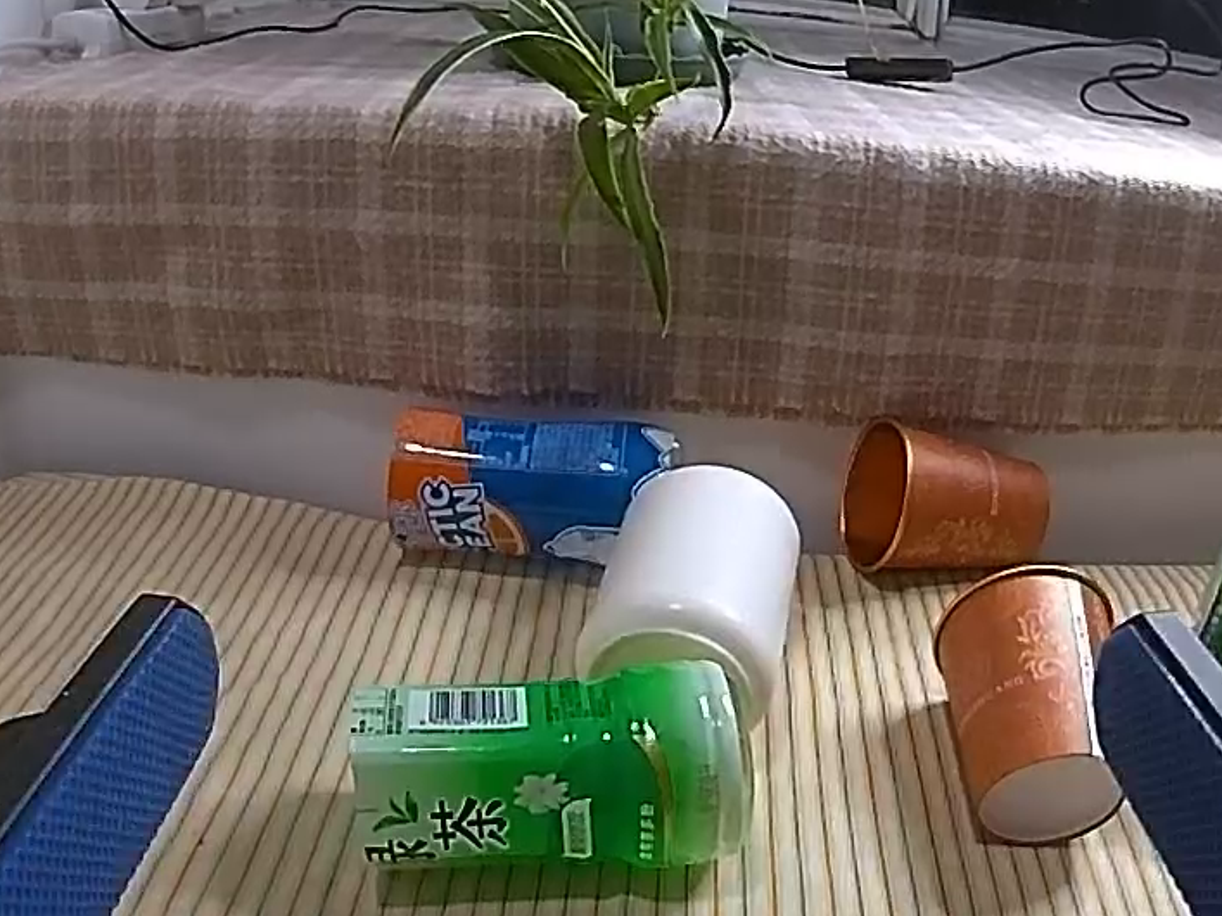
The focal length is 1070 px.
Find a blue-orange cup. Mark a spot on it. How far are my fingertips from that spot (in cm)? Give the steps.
Where the fingertips would meet: at (639, 592), depth: about 13.1 cm
Blue-orange cup: at (519, 489), depth: about 44.1 cm
Forward = object depth - fingertip depth = 44.1 - 13.1 = 31.0 cm
Right of the fingertips: about -5.1 cm
Down from the fingertips: about 3.9 cm
Distance = sqrt(forward^2 + right^2 + down^2) = sqrt(31.0^2 + (-5.1)^2 + 3.9^2) = 31.7 cm
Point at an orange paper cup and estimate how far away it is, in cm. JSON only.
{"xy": [1029, 704], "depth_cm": 32.0}
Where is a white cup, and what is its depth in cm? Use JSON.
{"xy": [697, 583], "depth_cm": 35.3}
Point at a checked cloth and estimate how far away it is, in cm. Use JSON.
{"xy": [744, 241], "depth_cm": 46.9}
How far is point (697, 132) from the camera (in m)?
0.458
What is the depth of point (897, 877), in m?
0.310
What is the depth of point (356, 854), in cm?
30.4
